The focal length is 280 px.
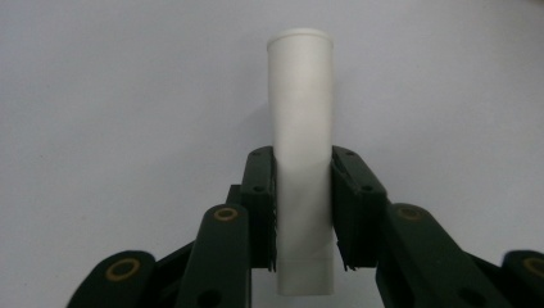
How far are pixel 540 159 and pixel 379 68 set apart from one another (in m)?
0.092

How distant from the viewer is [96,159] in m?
0.135

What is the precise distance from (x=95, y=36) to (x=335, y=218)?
0.504 feet

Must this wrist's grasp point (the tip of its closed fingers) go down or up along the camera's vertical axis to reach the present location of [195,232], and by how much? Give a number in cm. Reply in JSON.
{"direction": "down", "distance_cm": 3.1}

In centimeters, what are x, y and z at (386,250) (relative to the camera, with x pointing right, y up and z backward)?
(2.8, -2.3, -6.6)

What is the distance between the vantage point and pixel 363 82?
0.144 meters

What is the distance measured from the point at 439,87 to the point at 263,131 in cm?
9.5

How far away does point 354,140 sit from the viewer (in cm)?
13.9

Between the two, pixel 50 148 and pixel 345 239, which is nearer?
pixel 345 239

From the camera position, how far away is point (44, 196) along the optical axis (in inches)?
5.18

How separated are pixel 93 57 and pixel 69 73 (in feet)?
0.047

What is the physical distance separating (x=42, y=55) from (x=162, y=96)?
6.8 cm

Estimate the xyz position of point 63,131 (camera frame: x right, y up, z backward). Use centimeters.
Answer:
(-10.3, 1.1, -13.7)

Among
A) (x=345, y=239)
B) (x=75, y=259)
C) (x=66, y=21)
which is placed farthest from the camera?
(x=66, y=21)

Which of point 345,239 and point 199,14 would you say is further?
point 199,14

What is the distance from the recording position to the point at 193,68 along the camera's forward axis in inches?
5.68

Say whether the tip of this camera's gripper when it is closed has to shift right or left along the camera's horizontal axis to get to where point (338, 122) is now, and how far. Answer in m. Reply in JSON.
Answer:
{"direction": "right", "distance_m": 0.023}

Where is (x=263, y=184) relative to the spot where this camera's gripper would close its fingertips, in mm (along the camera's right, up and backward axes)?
(-13, -1, 41)

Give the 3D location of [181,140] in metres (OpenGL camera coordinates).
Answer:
(-0.044, 0.006, -0.137)

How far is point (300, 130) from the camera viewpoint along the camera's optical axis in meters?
0.080

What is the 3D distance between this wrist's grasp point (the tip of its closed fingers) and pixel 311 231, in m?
0.039

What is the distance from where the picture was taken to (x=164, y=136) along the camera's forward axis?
138 millimetres

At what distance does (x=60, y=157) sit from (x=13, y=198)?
2.8cm

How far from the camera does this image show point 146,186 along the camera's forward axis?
0.133 metres

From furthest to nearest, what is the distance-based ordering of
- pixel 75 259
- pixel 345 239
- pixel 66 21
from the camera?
pixel 66 21 → pixel 75 259 → pixel 345 239

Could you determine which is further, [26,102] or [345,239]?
[26,102]

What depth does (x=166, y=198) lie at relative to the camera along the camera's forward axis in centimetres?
13.2
